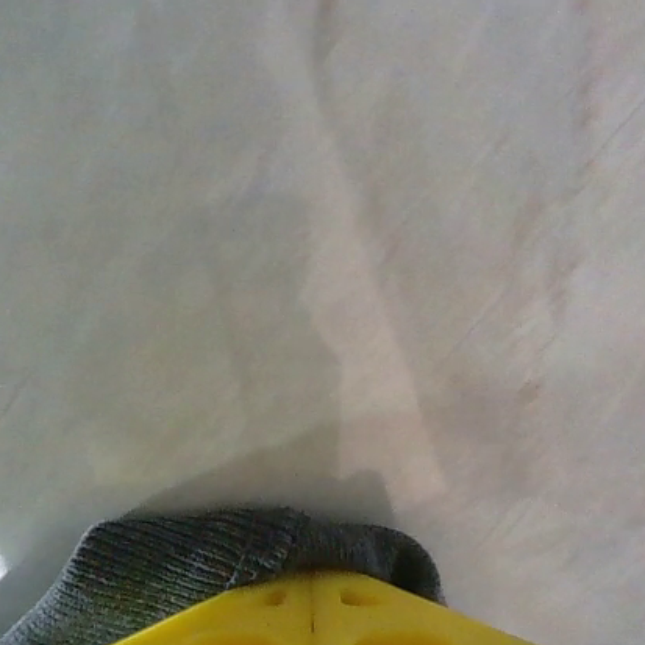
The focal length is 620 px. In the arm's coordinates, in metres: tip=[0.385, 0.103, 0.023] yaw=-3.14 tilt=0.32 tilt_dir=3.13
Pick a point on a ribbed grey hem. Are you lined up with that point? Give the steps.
Ribbed grey hem: pixel (208, 561)
Going straight down, the gripper lands at: (302, 575)
Error right in the picture ≈ -0.015 m
Error up in the picture ≈ 0.013 m
Picture right, in the arm's axes = (cos(yaw), sin(yaw)) = (cos(-3.14), sin(-3.14)) = (-1.000, -0.002)
Picture up, in the arm's axes = (-sin(yaw), cos(yaw)) = (0.002, -1.000)
Move = error right × picture right + error up × picture up = -0.015 × (-1.000, -0.002) + 0.013 × (0.002, -1.000) = (0.015, -0.013) m
New position = tip + move = (0.385, 0.103) + (0.015, -0.013) = (0.400, 0.090) m
Length of the move = √(0.015² + (-0.013)²) = 0.01985 m
Lined up (within 0.02 m)? 0.01985 < 0.02, so yes
